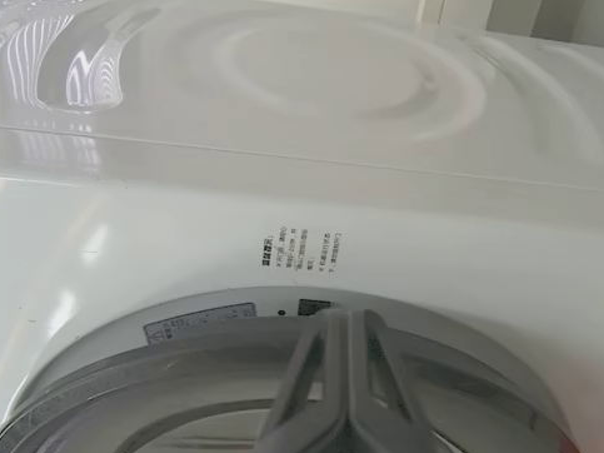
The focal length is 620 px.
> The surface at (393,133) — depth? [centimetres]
44 centimetres
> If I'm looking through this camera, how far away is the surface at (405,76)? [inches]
21 inches
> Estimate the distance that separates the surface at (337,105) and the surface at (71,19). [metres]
0.29 metres
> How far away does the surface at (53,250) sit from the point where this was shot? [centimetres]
38 centimetres
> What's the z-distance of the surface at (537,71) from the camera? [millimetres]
584 millimetres
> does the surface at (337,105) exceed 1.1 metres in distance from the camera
nope
